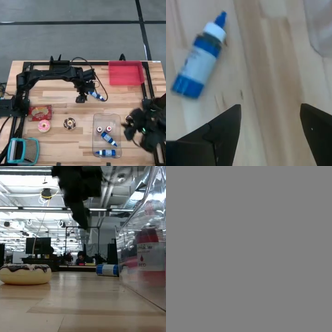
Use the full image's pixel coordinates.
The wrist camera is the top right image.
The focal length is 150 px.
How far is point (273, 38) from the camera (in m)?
0.23
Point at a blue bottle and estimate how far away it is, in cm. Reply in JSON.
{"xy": [199, 60], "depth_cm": 17.3}
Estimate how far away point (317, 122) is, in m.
0.08
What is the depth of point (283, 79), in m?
0.23
